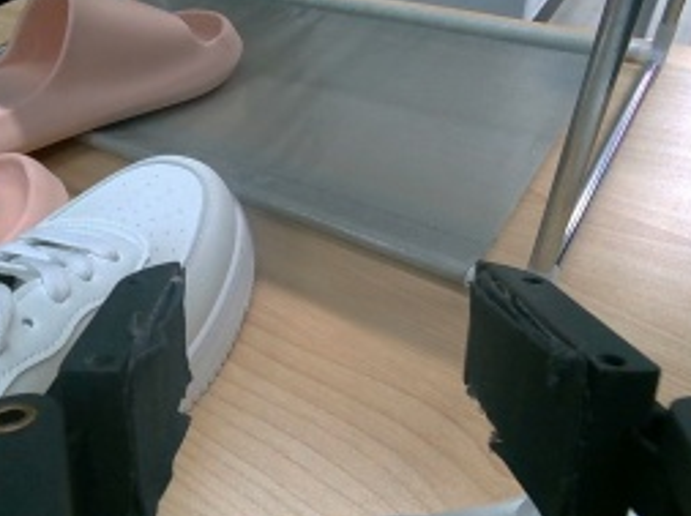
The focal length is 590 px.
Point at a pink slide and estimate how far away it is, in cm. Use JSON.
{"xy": [107, 58], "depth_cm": 38.2}
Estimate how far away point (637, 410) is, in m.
0.070
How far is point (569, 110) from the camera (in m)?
0.366
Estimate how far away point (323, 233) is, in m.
0.314
